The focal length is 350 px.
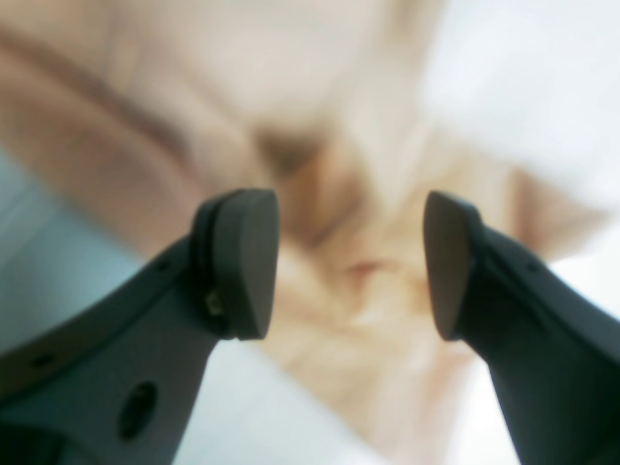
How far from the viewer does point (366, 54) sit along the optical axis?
205 millimetres

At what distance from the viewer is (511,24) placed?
0.634 feet

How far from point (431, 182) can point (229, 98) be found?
0.428 ft

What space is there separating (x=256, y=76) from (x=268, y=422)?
0.214m

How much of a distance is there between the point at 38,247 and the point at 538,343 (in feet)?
0.902

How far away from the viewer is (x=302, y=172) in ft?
0.701

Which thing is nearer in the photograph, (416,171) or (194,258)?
(194,258)

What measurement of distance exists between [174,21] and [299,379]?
0.229m

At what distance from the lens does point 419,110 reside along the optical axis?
8.05 inches

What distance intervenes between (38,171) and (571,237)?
32.9 centimetres

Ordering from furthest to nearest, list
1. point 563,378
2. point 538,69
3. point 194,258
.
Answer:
point 538,69 > point 194,258 > point 563,378

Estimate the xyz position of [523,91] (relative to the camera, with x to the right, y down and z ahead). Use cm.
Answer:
(12.6, -8.4, 19.6)

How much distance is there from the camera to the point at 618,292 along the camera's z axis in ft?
0.656

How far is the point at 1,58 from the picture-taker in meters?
0.231

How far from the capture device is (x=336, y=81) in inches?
8.23

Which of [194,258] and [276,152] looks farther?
[276,152]

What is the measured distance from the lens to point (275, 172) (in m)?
0.215

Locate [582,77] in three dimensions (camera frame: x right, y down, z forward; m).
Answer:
(0.160, -0.092, 0.191)

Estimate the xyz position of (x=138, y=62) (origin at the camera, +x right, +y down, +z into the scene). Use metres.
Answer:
(-0.100, -0.100, 0.222)

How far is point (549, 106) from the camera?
0.195m

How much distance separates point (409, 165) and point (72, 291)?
0.224m

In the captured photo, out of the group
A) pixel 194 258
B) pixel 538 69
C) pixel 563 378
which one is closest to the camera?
pixel 563 378
